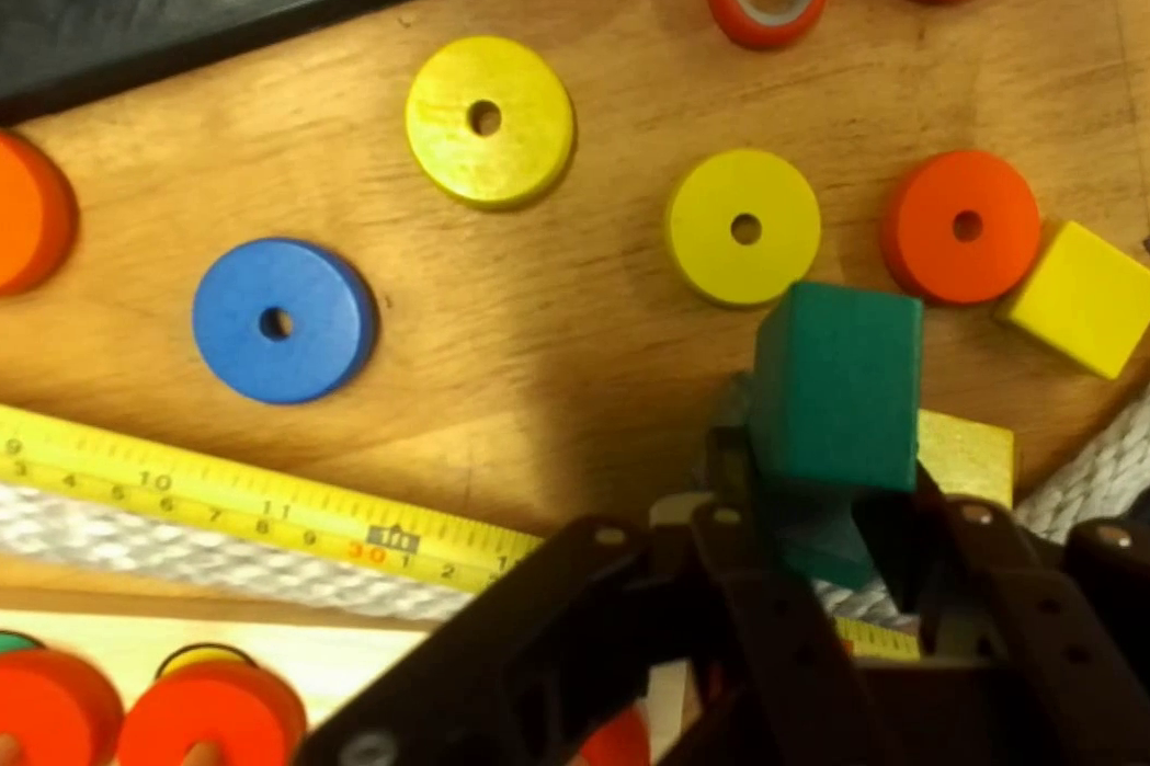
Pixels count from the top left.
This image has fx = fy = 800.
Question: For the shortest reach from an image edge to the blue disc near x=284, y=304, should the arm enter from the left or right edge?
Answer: Left.

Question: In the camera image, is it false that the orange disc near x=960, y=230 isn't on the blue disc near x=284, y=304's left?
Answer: No.

